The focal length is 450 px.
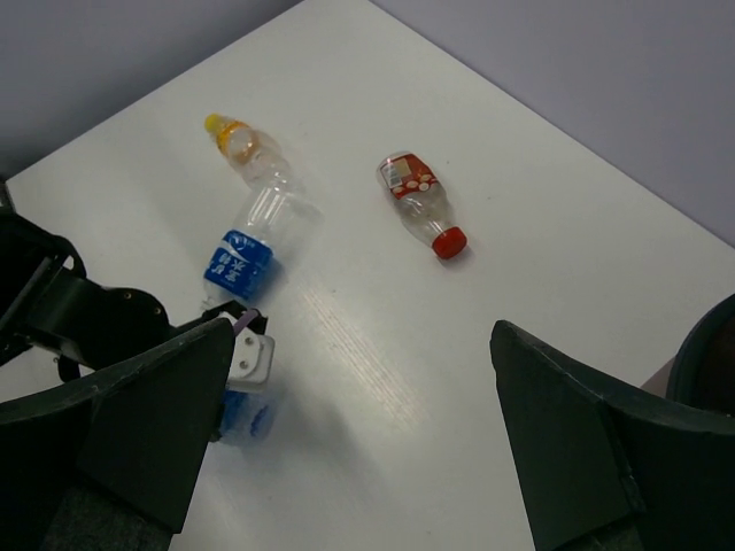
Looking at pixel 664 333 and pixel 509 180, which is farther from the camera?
pixel 509 180

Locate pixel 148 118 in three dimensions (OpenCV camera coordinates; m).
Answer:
(-0.391, -0.262, 0.764)

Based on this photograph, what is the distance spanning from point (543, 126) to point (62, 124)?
813 millimetres

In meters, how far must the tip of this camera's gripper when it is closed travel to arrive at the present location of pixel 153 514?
0.075

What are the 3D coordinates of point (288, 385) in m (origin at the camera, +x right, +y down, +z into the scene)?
(-0.100, 0.127, 0.507)

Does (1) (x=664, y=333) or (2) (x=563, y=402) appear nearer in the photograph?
(2) (x=563, y=402)

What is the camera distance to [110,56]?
2.526 ft

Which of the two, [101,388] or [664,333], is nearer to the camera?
[101,388]

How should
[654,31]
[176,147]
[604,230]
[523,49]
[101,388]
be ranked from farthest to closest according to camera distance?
1. [176,147]
2. [523,49]
3. [604,230]
4. [654,31]
5. [101,388]

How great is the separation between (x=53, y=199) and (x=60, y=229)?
0.229 ft

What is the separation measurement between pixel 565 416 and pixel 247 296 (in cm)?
49.8

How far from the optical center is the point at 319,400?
0.494 meters

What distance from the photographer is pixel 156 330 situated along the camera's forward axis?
30.3cm

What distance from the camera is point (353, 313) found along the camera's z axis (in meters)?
0.534

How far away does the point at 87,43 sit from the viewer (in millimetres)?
737

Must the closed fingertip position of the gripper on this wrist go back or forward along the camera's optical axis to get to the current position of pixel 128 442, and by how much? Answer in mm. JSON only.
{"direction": "back", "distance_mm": 61}

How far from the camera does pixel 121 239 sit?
64.9 centimetres

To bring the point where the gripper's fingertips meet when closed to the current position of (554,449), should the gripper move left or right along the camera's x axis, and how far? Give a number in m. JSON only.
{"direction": "right", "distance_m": 0.044}

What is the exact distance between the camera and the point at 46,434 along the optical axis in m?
0.067

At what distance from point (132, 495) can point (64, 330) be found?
0.221 meters

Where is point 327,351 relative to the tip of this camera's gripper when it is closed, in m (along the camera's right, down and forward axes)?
(-0.051, 0.072, 0.368)

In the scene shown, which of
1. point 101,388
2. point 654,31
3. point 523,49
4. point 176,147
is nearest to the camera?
point 101,388

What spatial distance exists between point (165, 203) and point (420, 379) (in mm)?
458

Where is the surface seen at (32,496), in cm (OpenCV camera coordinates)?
(-5.1, 3.3, 6.5)

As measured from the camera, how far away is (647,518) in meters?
0.066

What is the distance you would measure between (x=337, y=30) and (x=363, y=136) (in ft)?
0.865

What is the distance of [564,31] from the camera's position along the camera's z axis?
0.515 metres
